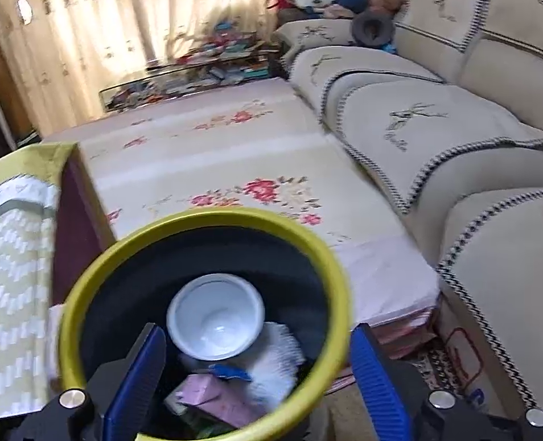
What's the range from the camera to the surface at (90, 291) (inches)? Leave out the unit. 11.2
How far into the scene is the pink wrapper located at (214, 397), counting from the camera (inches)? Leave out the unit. 13.0
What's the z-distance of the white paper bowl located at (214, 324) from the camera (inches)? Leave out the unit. 14.4
